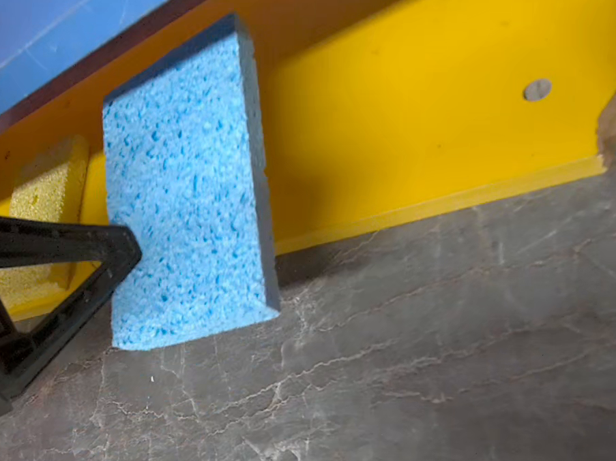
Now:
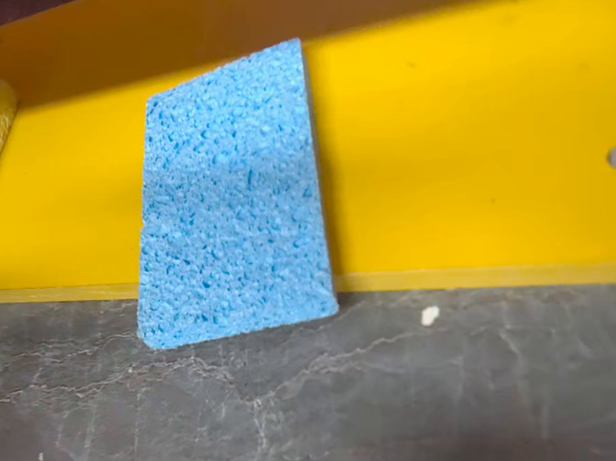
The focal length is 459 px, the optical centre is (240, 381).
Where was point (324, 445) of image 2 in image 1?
[347, 314]
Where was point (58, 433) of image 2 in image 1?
[161, 360]
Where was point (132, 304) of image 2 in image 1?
hidden
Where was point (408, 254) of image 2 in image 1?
[387, 162]
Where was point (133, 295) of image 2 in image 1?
hidden
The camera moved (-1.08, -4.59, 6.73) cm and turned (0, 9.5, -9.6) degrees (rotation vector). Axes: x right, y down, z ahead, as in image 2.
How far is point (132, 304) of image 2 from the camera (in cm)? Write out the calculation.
In image 1: hidden, so can't triangulate
Estimated depth ≈ 21.5 cm
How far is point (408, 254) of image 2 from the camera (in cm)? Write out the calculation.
In image 1: (387, 162)
Lens distortion: small, but non-square pixels can throw off triangulation
Estimated depth ≈ 16.2 cm
